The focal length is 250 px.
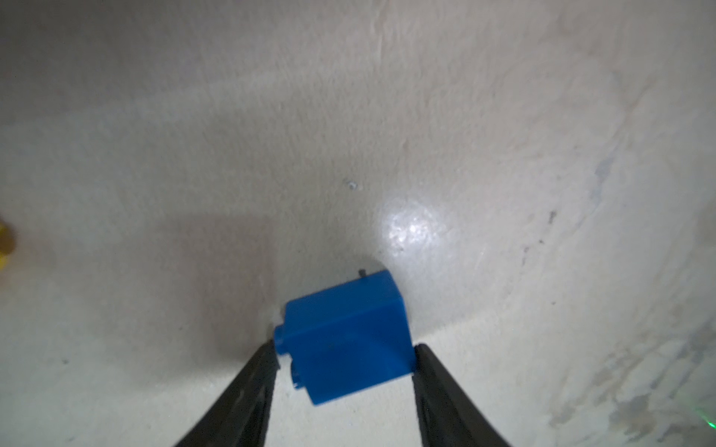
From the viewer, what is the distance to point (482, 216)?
0.09m

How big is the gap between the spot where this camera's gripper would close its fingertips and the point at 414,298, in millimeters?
35

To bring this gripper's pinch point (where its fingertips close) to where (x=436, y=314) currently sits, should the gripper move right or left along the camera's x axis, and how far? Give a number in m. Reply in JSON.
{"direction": "right", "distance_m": 0.038}

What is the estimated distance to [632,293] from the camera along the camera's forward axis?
111 mm

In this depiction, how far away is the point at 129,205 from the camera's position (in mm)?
71

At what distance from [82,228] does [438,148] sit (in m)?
0.11

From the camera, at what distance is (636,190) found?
0.304ft

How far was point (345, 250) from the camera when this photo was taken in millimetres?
85

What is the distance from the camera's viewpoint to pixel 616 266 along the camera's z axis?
10.4 centimetres

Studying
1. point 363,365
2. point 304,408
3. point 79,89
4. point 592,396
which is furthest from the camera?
point 592,396

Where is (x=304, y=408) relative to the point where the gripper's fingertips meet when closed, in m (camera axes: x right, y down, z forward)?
(-0.016, 0.027, 0.015)

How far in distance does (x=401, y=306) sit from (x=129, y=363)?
9.8 centimetres

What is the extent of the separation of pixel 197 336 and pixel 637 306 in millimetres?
188

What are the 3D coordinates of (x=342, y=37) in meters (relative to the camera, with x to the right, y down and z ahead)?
(0.000, -0.043, 0.064)

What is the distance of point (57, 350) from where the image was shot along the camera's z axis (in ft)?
0.28

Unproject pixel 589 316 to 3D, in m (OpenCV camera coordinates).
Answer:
(0.110, 0.042, 0.113)

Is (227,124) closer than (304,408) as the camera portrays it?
Yes

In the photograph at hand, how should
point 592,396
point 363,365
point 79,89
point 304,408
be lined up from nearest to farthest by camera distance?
point 79,89, point 363,365, point 304,408, point 592,396

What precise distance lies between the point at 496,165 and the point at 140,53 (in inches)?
4.07

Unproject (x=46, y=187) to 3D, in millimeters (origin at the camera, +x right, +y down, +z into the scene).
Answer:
(-80, -7, 67)

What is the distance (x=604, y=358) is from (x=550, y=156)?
11.1cm

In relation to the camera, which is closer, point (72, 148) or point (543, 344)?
point (72, 148)

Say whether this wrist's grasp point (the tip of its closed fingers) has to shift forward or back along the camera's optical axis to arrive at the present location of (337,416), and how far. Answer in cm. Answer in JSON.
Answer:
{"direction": "forward", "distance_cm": 1.9}

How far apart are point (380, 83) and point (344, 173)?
0.083 ft

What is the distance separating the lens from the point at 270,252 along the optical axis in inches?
3.23

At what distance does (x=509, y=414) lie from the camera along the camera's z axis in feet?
0.43
